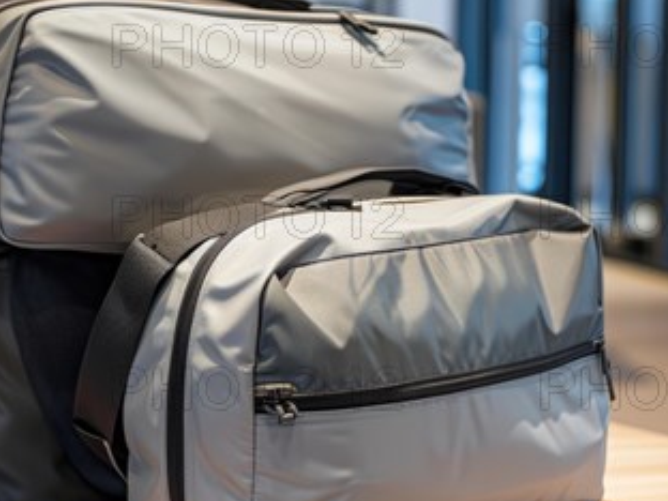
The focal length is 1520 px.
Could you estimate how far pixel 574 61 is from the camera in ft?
22.7

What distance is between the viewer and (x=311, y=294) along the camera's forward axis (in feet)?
3.95

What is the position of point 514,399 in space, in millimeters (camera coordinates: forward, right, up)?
(1317, 156, -128)

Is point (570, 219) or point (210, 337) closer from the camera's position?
point (210, 337)

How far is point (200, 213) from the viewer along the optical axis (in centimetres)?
134

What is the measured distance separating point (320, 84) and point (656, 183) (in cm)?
503

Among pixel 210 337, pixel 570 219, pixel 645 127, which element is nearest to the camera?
pixel 210 337

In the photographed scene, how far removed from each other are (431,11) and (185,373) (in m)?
6.11

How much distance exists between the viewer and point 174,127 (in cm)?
134

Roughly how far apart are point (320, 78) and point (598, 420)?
414mm

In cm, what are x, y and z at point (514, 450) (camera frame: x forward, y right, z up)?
(132, 16, -17)

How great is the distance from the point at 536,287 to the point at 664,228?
496cm

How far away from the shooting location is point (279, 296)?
3.86 feet

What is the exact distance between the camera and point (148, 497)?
4.07 ft

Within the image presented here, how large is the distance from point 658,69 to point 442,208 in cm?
505

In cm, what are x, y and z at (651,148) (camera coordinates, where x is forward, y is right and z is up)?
(629, 131, 42)

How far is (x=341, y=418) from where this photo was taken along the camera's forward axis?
1200mm

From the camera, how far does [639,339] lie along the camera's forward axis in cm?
450

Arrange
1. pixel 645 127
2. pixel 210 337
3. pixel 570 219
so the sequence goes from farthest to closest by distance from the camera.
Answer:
pixel 645 127, pixel 570 219, pixel 210 337

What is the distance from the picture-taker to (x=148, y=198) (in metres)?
1.33

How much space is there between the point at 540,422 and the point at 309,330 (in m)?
0.27
